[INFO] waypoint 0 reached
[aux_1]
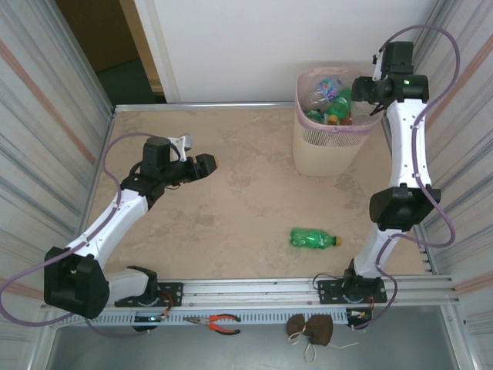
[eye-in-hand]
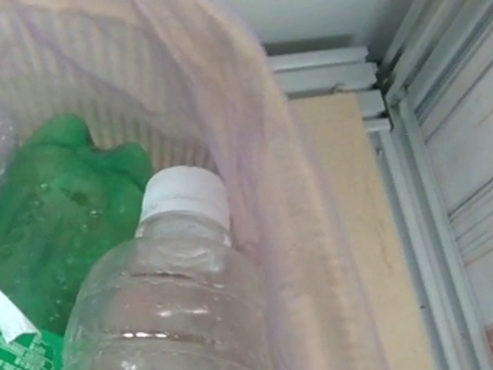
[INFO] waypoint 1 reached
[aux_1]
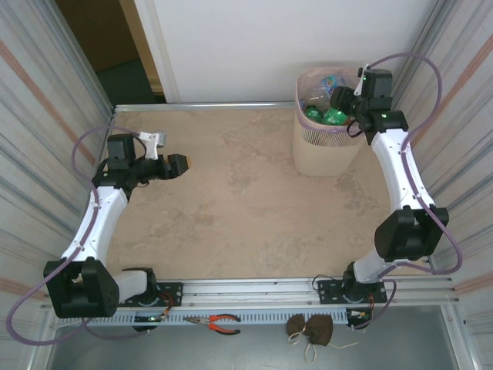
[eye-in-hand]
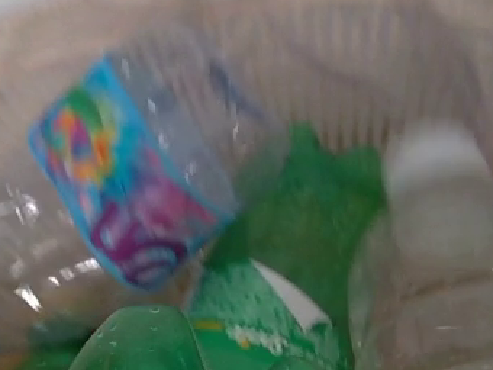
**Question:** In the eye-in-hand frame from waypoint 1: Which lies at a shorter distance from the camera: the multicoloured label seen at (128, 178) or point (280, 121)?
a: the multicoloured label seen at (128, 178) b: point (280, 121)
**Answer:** a: the multicoloured label seen at (128, 178)

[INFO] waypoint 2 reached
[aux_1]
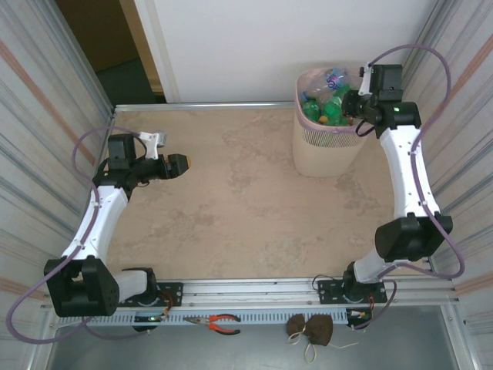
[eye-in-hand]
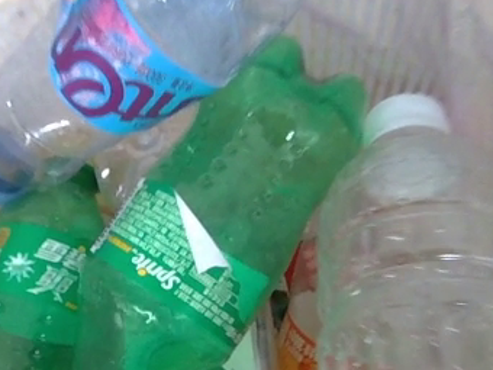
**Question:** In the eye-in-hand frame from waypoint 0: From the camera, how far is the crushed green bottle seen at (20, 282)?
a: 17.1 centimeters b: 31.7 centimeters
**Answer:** a: 17.1 centimeters

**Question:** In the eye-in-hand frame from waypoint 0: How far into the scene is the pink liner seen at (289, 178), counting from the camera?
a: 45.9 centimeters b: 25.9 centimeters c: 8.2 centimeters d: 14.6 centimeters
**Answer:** d: 14.6 centimeters

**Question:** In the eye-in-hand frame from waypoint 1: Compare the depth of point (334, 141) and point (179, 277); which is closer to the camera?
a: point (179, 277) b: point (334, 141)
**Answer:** a: point (179, 277)

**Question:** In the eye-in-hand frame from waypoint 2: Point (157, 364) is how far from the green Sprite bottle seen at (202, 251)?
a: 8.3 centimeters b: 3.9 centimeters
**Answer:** b: 3.9 centimeters

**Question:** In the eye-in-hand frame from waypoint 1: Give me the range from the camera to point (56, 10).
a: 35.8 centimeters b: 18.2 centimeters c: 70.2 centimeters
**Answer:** b: 18.2 centimeters

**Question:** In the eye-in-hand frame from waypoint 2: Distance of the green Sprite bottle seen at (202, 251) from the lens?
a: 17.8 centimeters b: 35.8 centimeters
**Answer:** a: 17.8 centimeters

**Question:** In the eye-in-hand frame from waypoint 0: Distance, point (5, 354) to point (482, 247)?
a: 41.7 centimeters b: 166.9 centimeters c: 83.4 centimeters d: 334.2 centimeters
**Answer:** a: 41.7 centimeters

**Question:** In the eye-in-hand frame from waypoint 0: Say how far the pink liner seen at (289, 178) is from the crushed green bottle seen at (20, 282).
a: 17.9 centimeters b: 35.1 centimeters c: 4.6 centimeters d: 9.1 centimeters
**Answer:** d: 9.1 centimeters

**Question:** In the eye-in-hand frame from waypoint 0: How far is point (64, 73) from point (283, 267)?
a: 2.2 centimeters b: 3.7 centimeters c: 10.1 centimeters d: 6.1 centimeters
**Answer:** c: 10.1 centimeters

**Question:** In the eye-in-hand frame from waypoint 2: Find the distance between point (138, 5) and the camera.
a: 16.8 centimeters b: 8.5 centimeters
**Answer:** a: 16.8 centimeters

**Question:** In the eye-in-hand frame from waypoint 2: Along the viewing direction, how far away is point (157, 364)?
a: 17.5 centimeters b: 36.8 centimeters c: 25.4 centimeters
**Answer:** a: 17.5 centimeters

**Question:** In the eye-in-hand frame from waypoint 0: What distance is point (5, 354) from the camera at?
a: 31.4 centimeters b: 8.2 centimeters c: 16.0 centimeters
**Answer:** c: 16.0 centimeters

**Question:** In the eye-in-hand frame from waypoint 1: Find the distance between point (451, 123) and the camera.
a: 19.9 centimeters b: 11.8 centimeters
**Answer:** a: 19.9 centimeters

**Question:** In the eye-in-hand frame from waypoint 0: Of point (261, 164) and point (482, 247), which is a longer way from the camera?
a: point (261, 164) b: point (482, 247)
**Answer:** b: point (482, 247)

